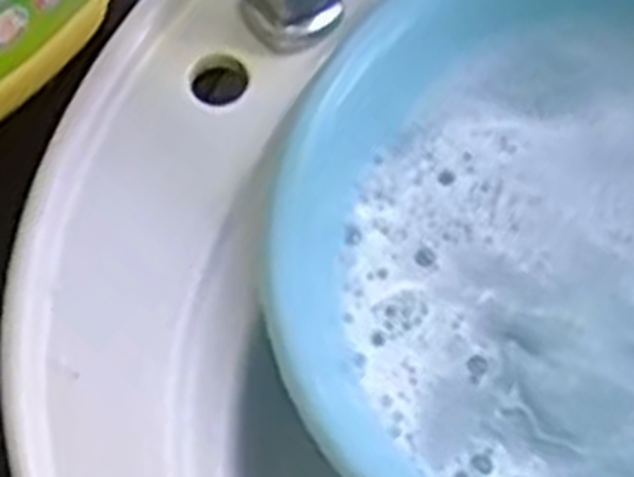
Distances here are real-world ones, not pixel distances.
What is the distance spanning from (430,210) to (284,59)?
0.322 feet

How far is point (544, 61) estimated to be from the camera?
60.9 centimetres

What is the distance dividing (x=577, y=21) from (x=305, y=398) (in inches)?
9.73

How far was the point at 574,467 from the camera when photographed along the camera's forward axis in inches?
20.87

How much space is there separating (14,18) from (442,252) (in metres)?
0.213

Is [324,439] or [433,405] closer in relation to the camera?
[324,439]

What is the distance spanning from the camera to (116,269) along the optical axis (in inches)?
21.08

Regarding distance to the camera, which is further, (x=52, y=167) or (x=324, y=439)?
(x=52, y=167)

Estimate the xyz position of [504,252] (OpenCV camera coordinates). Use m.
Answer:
(0.086, 0.006, 0.573)

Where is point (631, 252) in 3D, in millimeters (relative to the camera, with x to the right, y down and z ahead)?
(144, 6, 575)

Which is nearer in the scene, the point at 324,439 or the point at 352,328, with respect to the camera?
the point at 324,439

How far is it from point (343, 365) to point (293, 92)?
133 mm

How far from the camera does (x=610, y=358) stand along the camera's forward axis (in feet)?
1.810

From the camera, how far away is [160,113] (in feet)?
1.866

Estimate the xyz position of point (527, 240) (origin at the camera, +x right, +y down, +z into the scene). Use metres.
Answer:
(0.096, 0.001, 0.573)

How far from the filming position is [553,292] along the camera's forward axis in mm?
564

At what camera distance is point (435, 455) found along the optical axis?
52.9 cm

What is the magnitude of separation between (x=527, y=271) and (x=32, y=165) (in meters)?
0.232

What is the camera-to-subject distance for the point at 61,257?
1.734 feet

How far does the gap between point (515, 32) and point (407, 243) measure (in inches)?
4.79

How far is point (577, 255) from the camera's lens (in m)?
0.573
